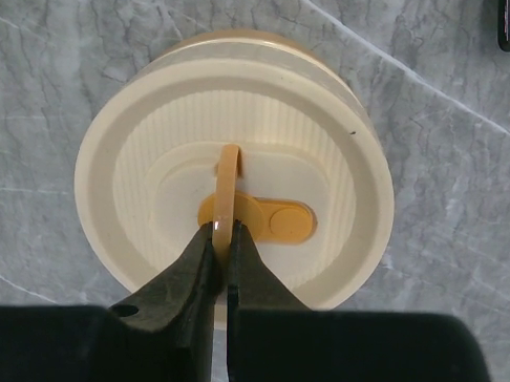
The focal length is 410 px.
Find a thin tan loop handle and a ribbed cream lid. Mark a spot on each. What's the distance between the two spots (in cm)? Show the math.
Thin tan loop handle: at (229, 178), depth: about 13.1 cm
Ribbed cream lid: at (136, 173), depth: about 14.7 cm
Offset in the image plane: about 3.3 cm
Depth offset = 14.7 - 13.1 = 1.6 cm
Total distance = sqrt(offset in the image plane^2 + depth offset^2) = sqrt(3.3^2 + 1.6^2) = 3.7 cm
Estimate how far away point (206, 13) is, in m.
0.180
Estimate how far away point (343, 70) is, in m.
0.192
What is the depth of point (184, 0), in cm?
17.8
